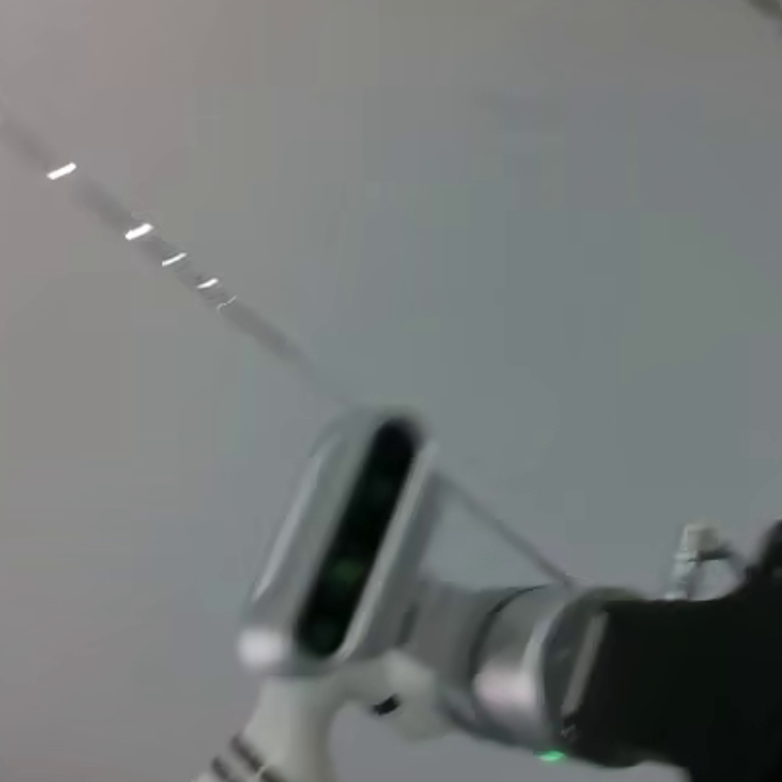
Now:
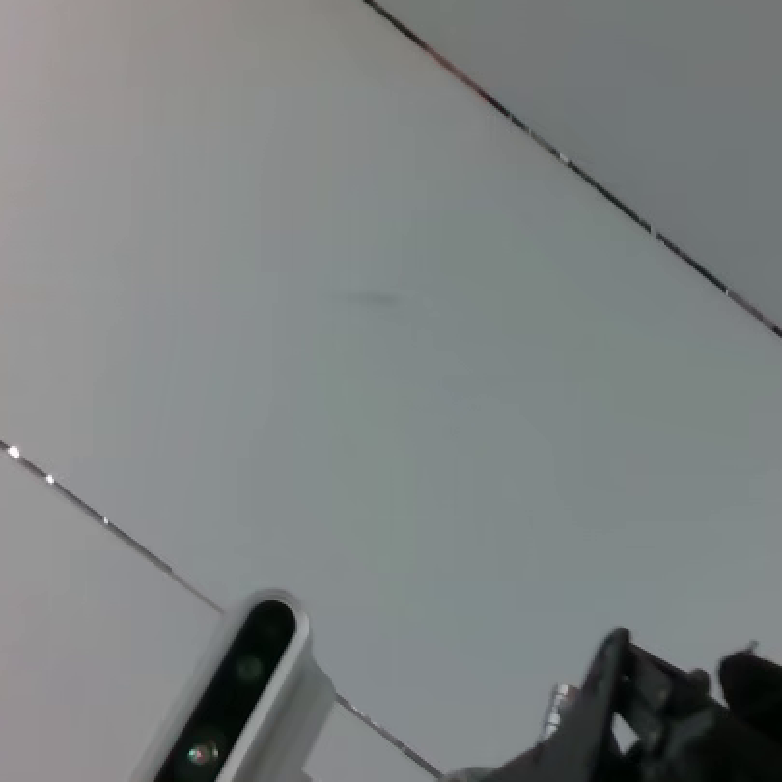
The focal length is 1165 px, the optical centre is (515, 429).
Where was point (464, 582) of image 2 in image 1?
[598, 403]
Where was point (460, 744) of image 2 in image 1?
[587, 556]
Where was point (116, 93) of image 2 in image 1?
out of view
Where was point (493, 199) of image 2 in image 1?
[649, 5]
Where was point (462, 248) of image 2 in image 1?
[614, 57]
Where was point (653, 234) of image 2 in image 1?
out of view
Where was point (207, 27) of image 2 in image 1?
out of view
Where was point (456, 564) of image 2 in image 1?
[591, 385]
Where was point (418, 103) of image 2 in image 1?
out of view
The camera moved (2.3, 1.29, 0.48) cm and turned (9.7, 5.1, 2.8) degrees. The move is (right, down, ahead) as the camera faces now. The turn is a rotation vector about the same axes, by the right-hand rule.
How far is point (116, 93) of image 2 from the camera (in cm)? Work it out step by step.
Match in image 1: out of view, so can't triangulate
Depth by eye ≈ 82.3 cm
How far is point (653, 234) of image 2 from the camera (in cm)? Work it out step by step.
Match in image 1: out of view, so can't triangulate
Depth by eye ≈ 86.6 cm
